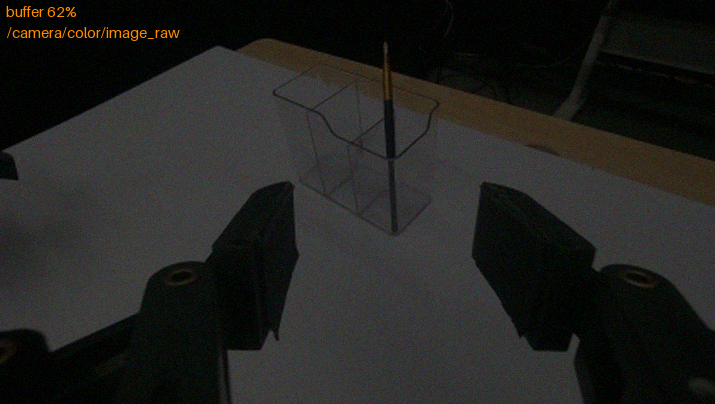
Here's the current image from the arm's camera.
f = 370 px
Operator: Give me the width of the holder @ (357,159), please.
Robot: Best guess: 5.4 in.
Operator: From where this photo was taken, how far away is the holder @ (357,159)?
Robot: Estimated at 10.9 in.
